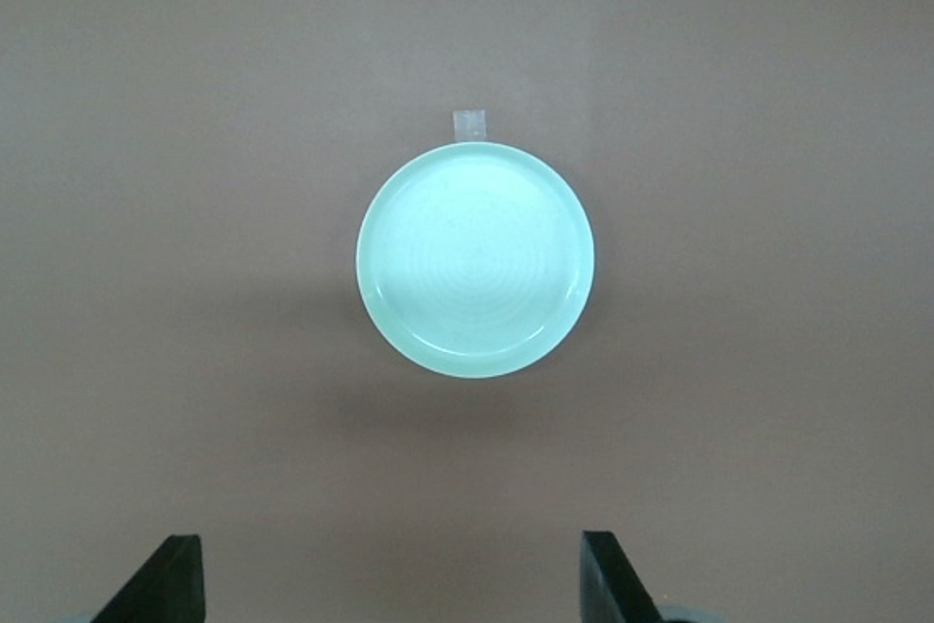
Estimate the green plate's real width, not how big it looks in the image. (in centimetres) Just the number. 18.5
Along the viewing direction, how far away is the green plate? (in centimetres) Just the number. 51.2
